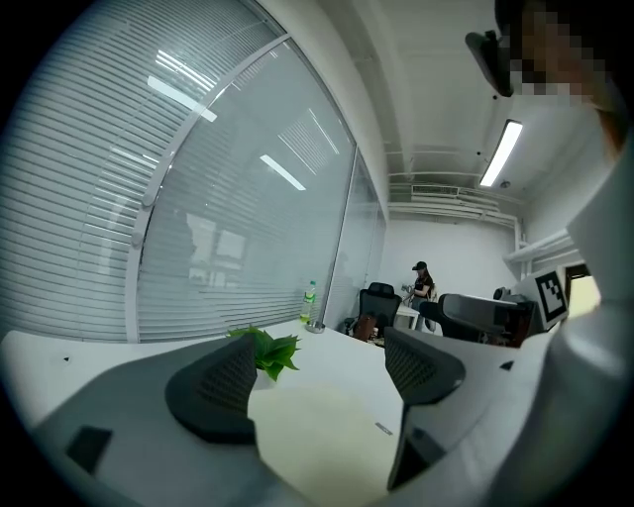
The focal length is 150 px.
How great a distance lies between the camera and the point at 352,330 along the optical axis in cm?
143.9

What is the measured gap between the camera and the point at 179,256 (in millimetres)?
341

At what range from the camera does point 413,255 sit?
276.5 cm

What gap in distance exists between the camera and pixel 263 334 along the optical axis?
12.50 inches

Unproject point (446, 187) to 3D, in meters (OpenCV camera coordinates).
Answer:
(2.282, -1.235, 2.063)

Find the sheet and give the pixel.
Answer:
[327,436]

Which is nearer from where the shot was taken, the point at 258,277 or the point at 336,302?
the point at 258,277

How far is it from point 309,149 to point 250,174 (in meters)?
0.435

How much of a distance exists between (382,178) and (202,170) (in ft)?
8.389

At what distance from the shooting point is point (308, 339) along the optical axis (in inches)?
23.93

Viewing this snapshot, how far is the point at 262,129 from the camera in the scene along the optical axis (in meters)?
0.479

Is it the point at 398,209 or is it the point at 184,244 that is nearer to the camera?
the point at 184,244

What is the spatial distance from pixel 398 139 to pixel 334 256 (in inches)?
93.61

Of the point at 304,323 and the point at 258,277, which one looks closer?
the point at 258,277

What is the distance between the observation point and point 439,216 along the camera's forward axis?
106.95 inches

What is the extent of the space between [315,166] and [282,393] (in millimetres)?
1008

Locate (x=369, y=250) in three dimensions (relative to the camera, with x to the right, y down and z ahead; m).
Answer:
(0.688, -0.087, 1.990)

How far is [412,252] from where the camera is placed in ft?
9.160
